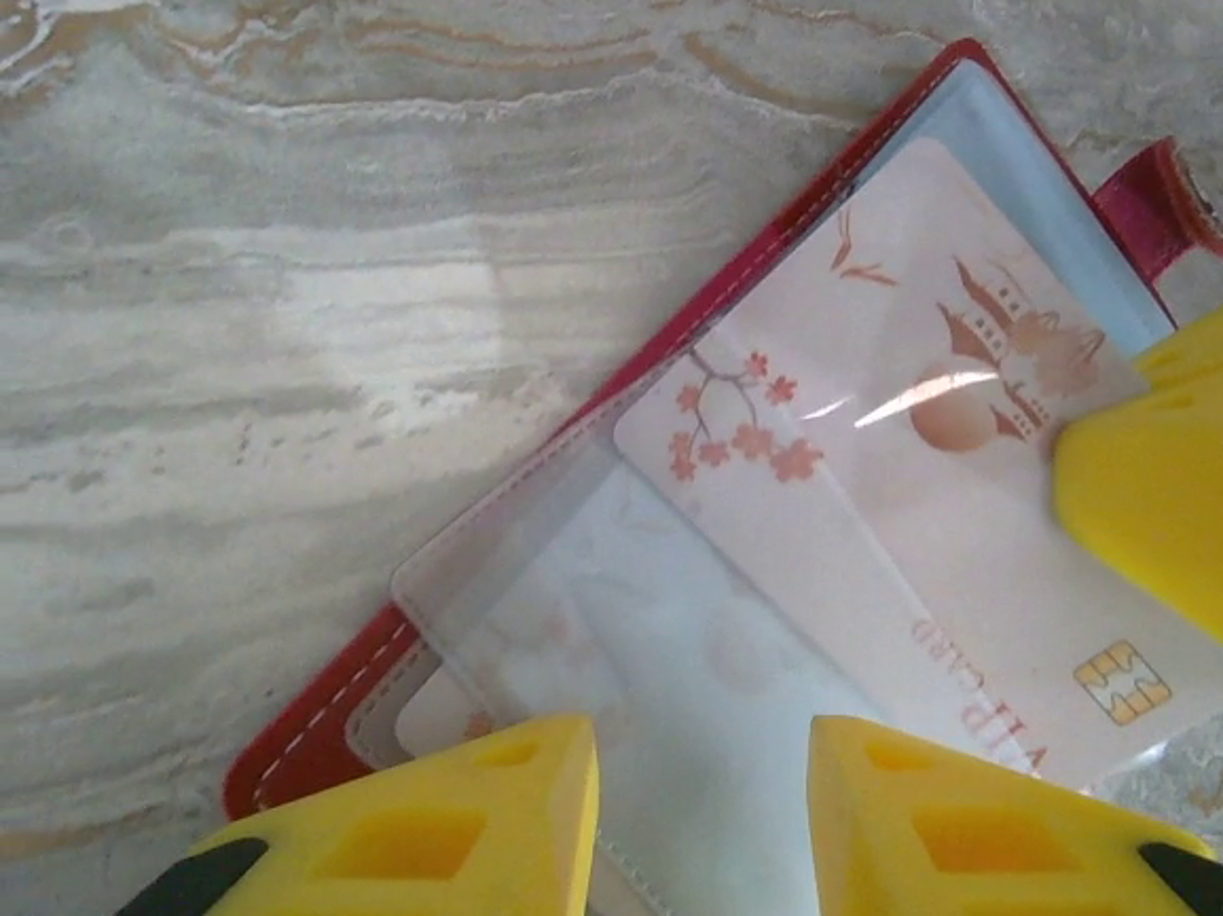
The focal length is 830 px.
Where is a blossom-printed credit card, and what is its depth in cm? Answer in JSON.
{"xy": [853, 432], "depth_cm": 10.9}
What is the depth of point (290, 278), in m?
0.096
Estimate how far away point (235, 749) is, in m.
0.086
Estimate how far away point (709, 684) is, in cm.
10.9
